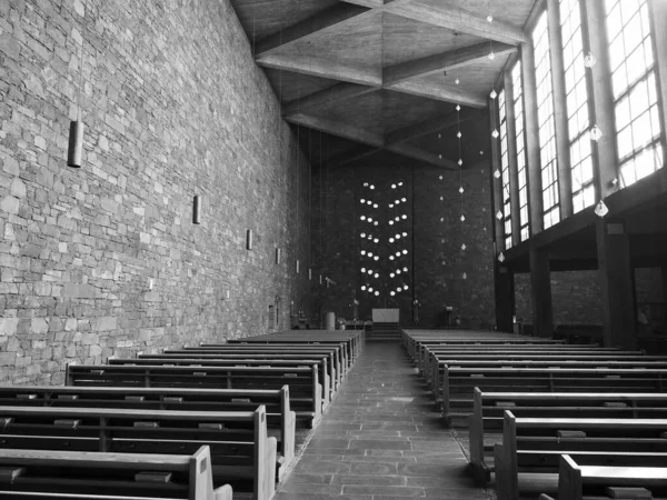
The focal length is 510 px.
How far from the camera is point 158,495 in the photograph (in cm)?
171

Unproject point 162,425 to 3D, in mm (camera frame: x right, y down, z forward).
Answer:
(-1012, 1038, 3049)

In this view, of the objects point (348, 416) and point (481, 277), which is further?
point (481, 277)

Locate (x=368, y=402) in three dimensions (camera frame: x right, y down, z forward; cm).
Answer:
(41, 179, 602)

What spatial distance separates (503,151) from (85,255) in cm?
1329

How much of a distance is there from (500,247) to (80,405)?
46.6ft

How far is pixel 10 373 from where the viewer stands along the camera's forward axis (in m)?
4.44

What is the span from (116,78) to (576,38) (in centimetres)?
860

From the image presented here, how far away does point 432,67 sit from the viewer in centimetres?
1341

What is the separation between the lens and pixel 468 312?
2117cm

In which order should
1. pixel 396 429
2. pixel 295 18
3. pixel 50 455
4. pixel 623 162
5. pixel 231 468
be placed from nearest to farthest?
pixel 50 455 < pixel 231 468 < pixel 396 429 < pixel 623 162 < pixel 295 18

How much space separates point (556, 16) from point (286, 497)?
11.4m

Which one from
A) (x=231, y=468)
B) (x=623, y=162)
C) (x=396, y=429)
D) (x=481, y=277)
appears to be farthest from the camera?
(x=481, y=277)

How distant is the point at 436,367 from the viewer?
5887 mm

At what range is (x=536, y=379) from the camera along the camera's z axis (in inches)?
188

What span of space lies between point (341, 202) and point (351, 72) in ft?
28.7

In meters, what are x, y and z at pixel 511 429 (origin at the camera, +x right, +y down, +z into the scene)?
(0.85, 0.86, 2.45)

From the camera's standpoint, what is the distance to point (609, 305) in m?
8.39

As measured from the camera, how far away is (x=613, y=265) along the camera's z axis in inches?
327

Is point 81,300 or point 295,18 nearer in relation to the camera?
point 81,300

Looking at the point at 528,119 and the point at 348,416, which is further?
the point at 528,119

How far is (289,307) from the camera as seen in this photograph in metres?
17.3

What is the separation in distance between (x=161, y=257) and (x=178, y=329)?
1267 mm
